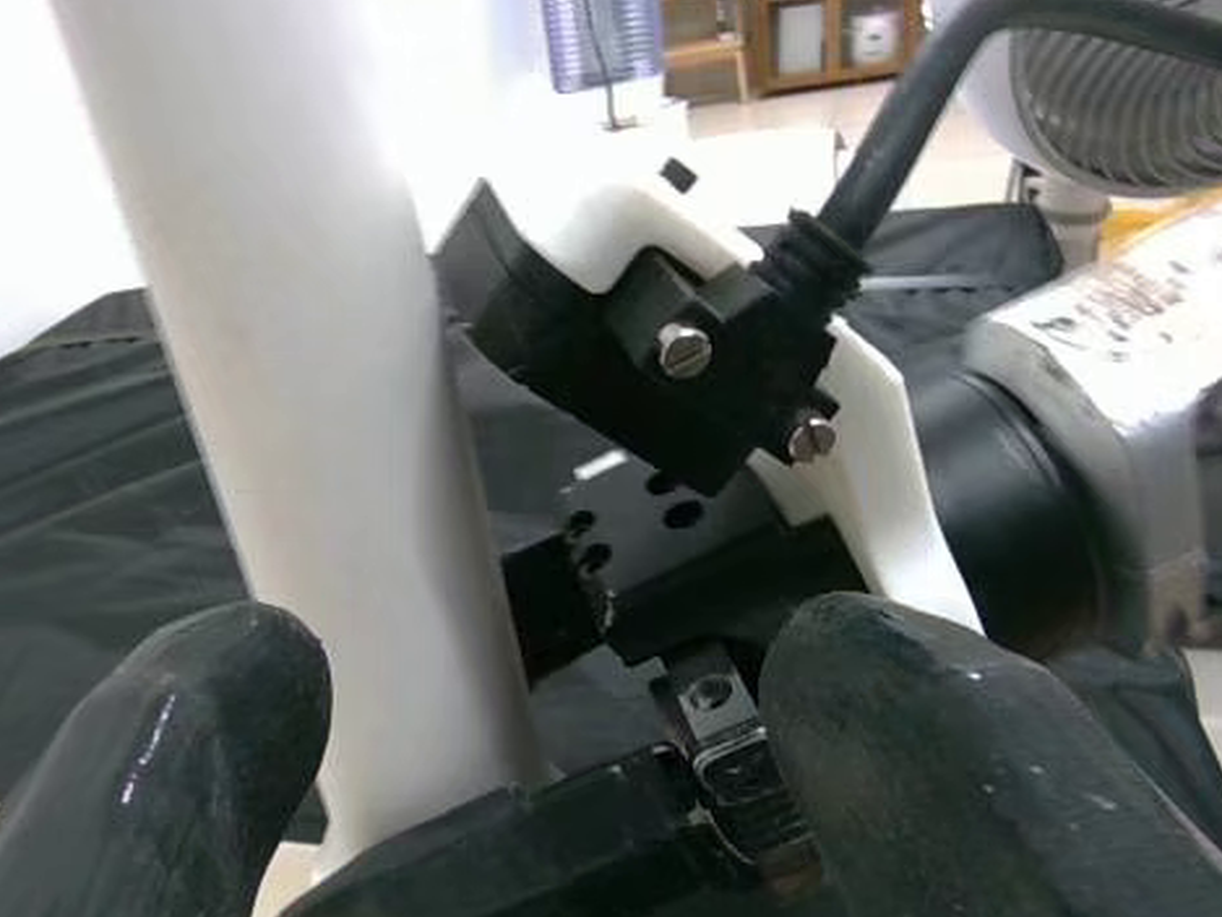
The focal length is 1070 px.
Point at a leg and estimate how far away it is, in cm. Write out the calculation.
Pixel: (303, 360)
Edges: (191, 416), (439, 335)
Apparent size = √((439 - 191)² + (416 - 335)²) = 261 px
True size ≈ 3.5 cm
Distance = focal length × true size / apparent size = 1070 × 3.5 / 261 = 14.3 cm
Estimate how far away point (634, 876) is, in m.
0.142
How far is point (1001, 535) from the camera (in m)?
0.149
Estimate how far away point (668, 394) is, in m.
0.118
